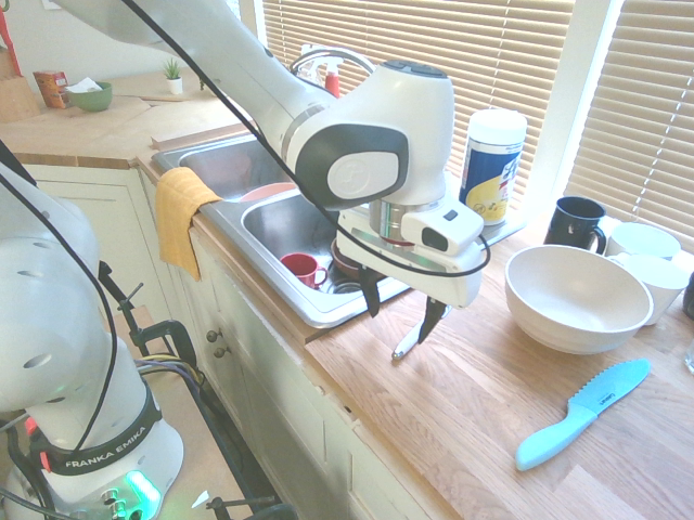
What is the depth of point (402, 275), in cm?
53.0
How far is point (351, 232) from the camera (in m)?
0.560
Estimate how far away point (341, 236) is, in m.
0.576
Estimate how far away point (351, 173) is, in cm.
38.6
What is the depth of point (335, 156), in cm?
37.1
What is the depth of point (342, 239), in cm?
57.8
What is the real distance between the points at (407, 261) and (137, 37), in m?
0.345
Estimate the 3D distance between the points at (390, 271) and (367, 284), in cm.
6.6
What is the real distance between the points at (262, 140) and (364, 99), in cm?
15.1
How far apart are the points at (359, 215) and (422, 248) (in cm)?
10.1
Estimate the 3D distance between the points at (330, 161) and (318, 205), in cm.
5.0
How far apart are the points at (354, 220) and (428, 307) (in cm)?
14.4
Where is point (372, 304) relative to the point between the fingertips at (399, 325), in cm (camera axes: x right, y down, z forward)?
-3.8, -2.9, 0.2
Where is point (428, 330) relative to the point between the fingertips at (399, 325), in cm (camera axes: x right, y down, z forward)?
3.2, -0.1, -5.3
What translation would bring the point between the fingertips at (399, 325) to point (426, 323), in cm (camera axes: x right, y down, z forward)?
2.8, -1.2, -5.7
